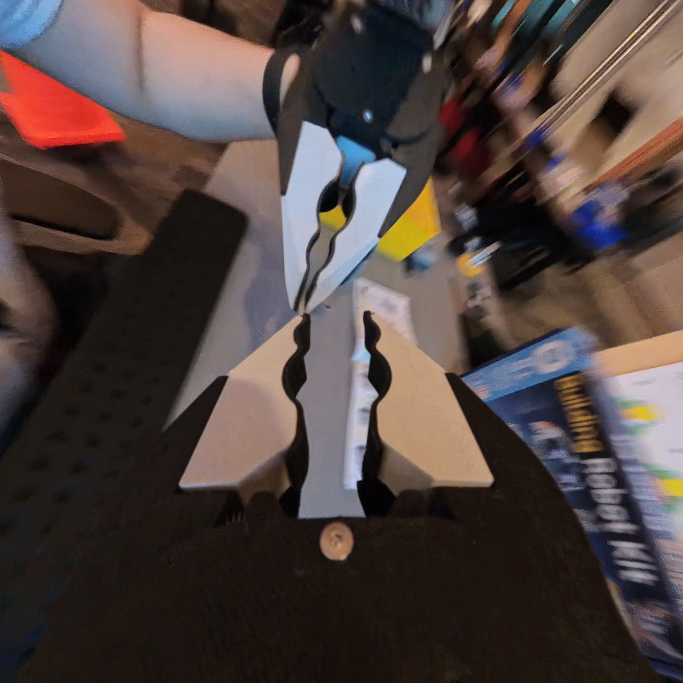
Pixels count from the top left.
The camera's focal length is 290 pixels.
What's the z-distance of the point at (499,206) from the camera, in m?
2.732 m
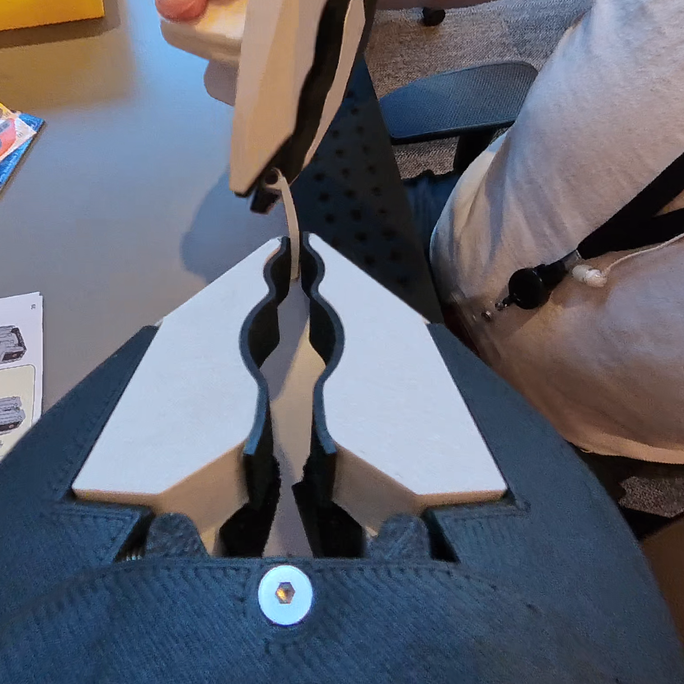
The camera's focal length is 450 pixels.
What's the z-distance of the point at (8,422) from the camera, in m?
0.325 m
